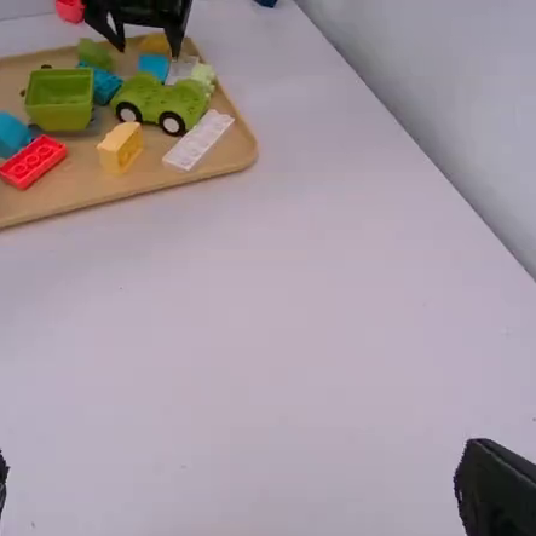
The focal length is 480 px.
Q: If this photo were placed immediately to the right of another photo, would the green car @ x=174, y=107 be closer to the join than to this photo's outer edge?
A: Yes
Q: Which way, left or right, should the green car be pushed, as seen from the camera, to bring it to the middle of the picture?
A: Right
